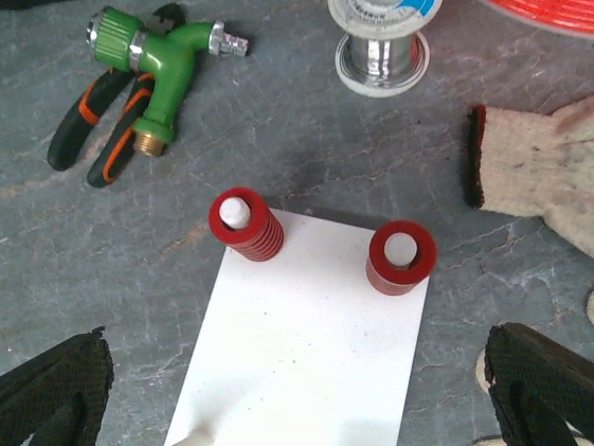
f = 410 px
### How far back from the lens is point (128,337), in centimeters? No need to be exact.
26

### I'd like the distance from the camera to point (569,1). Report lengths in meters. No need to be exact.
0.25

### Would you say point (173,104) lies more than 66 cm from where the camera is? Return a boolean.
false

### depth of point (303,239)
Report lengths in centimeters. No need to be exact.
25

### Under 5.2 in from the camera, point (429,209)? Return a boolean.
false

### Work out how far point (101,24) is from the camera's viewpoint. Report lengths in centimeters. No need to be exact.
26

